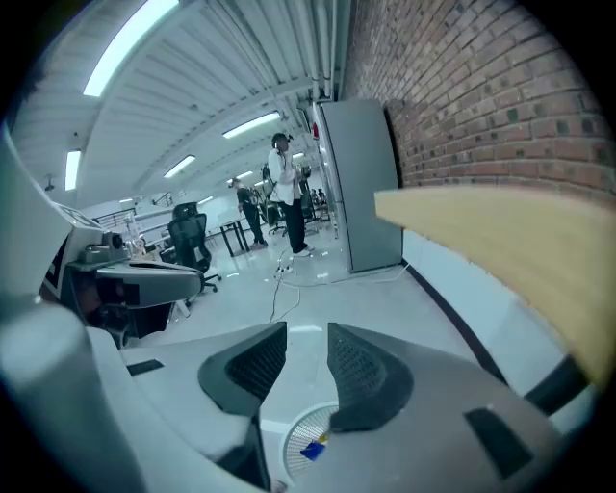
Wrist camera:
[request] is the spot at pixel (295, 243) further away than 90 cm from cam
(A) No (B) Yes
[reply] B
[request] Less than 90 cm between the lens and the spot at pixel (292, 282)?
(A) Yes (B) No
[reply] B
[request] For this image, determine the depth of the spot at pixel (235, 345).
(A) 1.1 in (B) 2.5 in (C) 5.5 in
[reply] B
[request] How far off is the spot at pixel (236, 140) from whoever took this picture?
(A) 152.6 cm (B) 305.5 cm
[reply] B
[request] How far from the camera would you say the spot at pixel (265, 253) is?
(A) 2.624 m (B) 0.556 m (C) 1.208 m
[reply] A
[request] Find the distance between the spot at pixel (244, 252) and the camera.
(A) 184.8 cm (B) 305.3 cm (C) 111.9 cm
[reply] B
